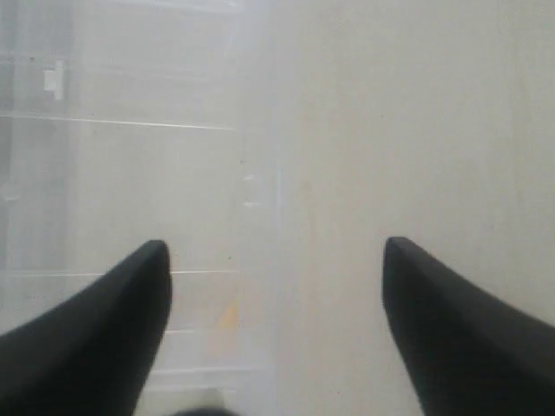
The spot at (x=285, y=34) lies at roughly 0.35 metres from the camera.
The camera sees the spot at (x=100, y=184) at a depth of 0.34 metres.
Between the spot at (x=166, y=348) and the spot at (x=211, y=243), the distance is 0.08 metres.
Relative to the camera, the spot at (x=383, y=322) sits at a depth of 0.33 metres.
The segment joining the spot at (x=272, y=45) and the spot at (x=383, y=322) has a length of 0.23 metres.
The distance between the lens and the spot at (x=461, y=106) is 0.34 metres.
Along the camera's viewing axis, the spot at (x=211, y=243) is 0.34 metres out.
